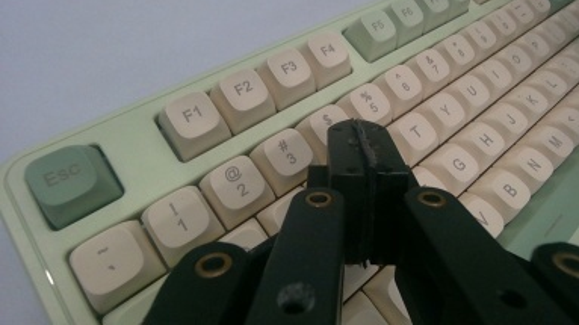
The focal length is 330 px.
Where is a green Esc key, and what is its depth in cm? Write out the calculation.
Pixel: (70, 182)
Endpoints: (56, 152), (89, 213)
Size in pixels = √((89 - 56)² + (213 - 152)²) = 69 px
Actual size ≈ 1.9 cm
Depth = focal length × actual size / size in pixels = 330 × 1.9 / 69 = 9.1 cm
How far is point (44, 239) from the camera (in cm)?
8.8
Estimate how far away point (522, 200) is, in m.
0.120
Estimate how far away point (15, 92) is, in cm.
13.7
